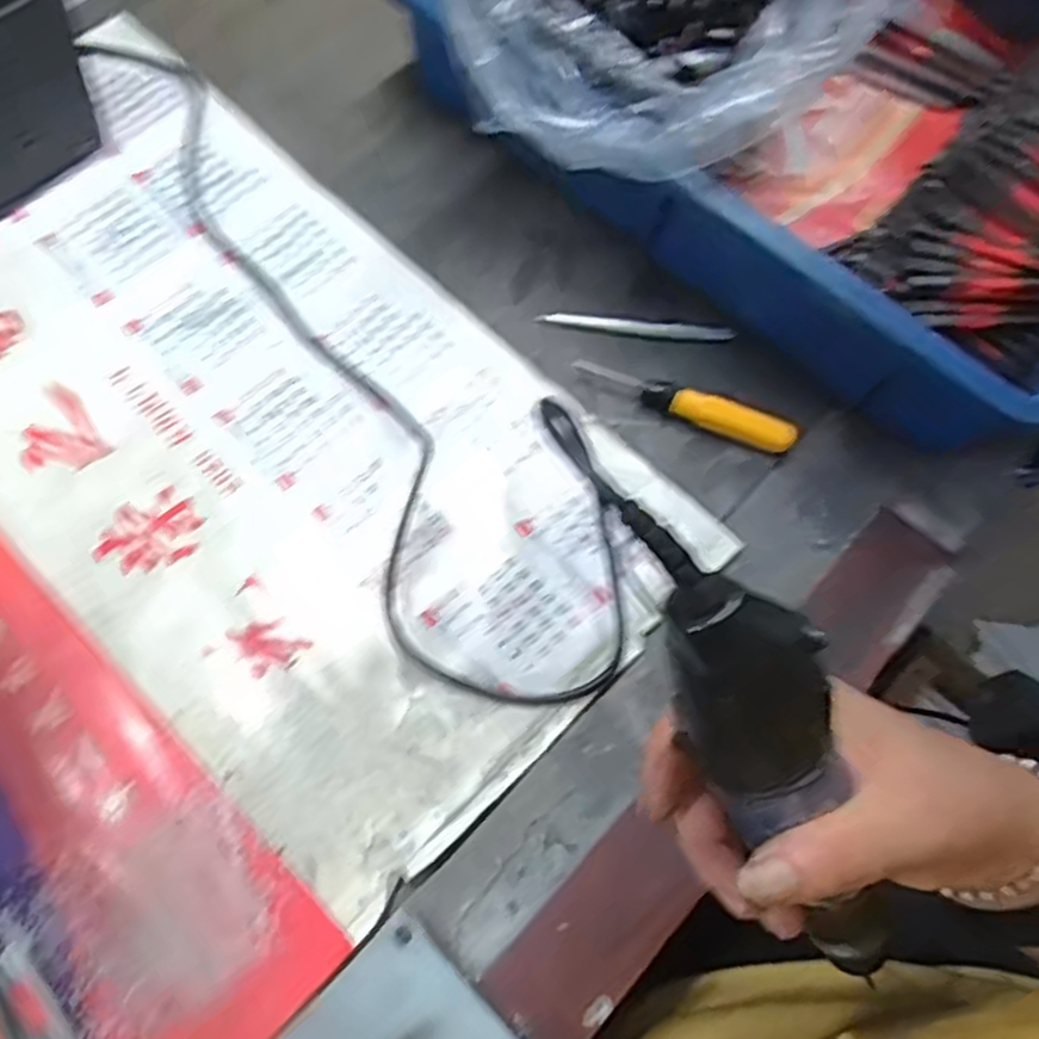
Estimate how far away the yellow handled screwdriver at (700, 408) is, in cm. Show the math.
Opposite edges: (573, 362), (795, 445)
Physical size parallel to the image plane ≈ 12.8 cm
Size in the image = sqrt((795 - 573)^2 + (445 - 362)^2) = 237 px
Focal length ≈ 820 px
Distance from the camera = focal length * physical size / size in the image = 820 * 12.8 / 237 = 44.3 cm
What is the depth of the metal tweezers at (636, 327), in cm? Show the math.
Opposite edges: (536, 320), (736, 336)
Physical size parallel to the image plane ≈ 11.4 cm
Size in the image = sqrt((736 - 536)^2 + (336 - 320)^2) = 201 px
Distance from the camera = focal length * physical size / size in the image = 820 * 11.4 / 201 = 46.5 cm
